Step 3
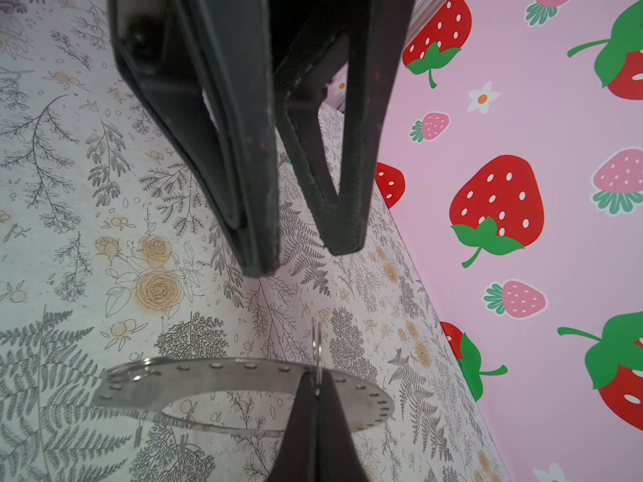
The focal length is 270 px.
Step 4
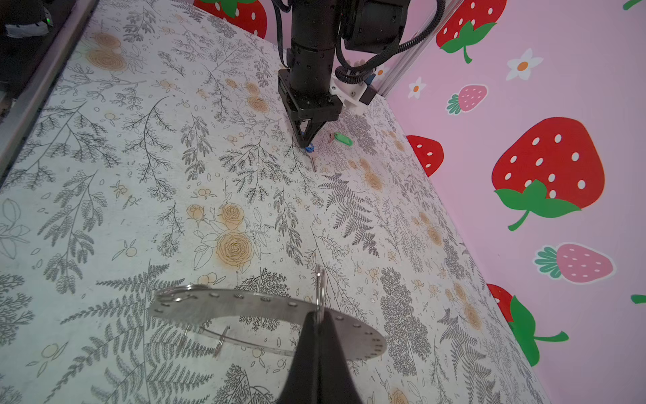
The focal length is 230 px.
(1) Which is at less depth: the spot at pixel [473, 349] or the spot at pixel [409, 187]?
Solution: the spot at pixel [473, 349]
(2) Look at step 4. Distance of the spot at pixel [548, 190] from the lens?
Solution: around 45.7 cm
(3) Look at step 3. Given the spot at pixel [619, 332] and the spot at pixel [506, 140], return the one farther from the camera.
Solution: the spot at pixel [506, 140]
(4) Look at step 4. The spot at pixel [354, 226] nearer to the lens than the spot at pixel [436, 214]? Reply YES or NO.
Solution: YES
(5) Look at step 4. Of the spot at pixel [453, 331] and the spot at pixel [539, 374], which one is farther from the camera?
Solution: the spot at pixel [539, 374]
